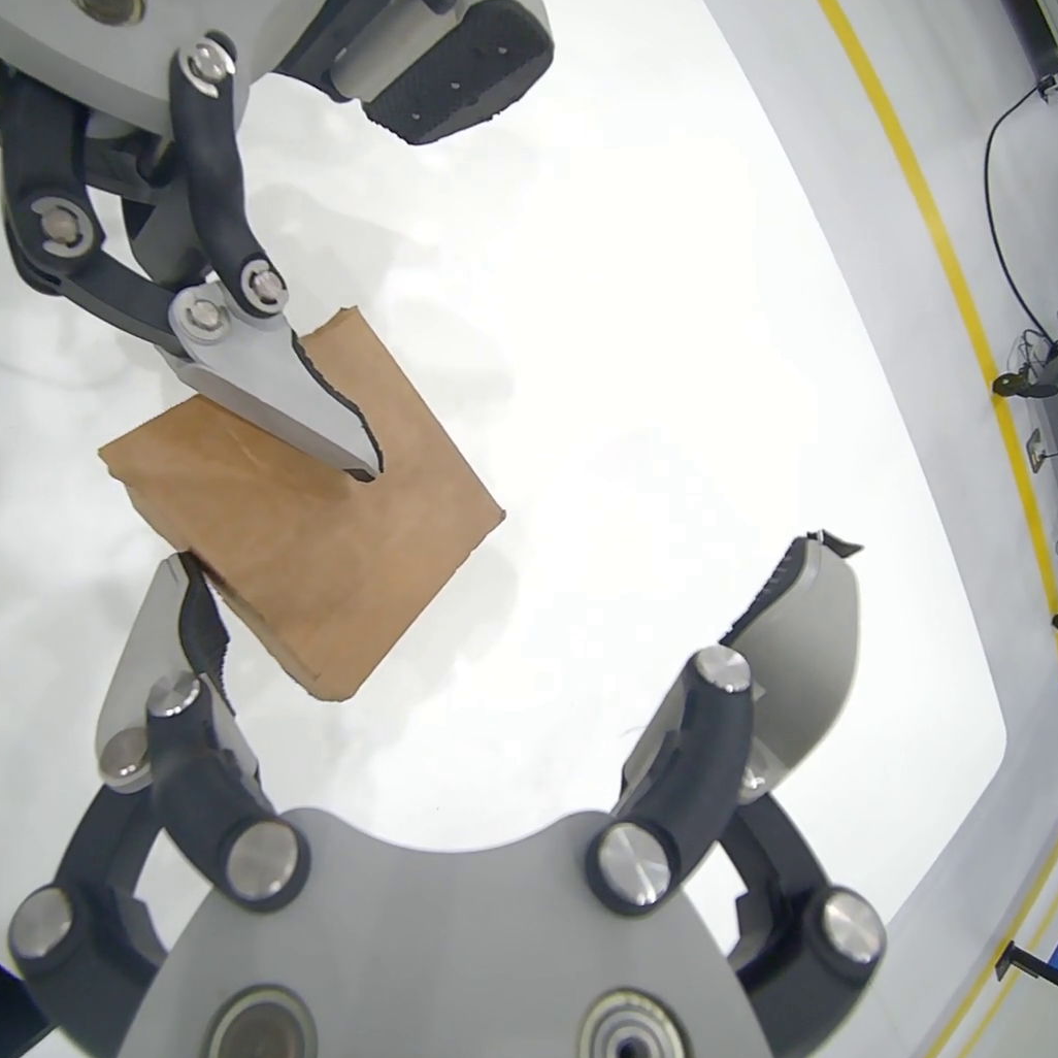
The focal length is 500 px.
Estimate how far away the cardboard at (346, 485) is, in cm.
13.9
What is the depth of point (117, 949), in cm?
6.2
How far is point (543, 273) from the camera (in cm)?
25.2
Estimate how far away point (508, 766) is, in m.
0.268
